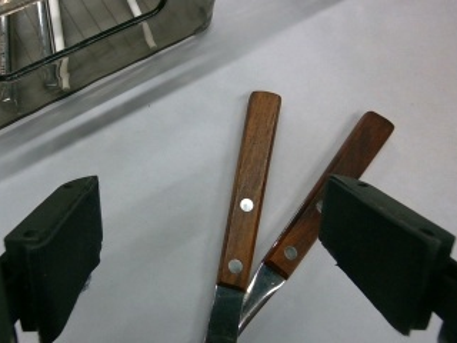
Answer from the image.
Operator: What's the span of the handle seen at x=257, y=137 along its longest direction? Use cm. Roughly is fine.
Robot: 10 cm
